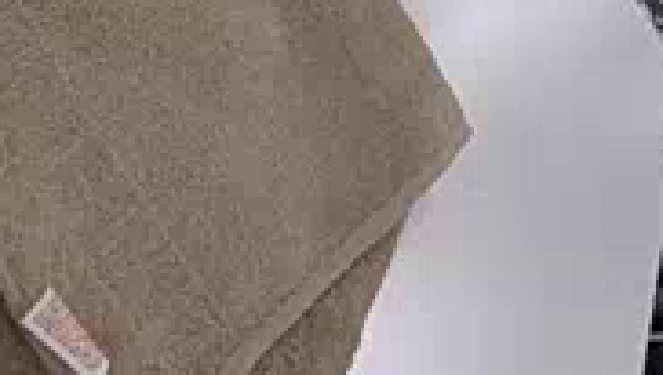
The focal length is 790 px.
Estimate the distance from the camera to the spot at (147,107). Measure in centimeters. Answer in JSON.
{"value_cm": 26.2}
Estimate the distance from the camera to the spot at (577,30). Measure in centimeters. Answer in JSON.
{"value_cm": 56.7}
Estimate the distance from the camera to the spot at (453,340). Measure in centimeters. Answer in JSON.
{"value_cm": 37.2}
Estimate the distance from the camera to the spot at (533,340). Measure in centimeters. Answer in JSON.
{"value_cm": 42.2}
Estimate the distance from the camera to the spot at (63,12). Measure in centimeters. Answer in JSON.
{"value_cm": 24.2}
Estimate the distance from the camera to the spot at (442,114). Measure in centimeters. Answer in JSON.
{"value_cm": 35.3}
